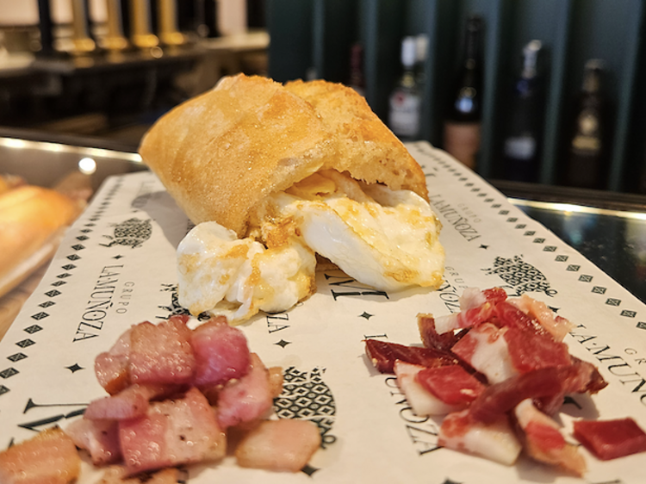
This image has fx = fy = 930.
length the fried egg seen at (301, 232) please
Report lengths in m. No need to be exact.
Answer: About 0.09 meters.
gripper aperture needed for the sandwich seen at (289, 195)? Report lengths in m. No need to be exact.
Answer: About 0.09 meters.
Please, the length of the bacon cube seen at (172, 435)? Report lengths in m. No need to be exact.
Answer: About 0.03 meters.
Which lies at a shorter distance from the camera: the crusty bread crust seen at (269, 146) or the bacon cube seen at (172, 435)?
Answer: The bacon cube.
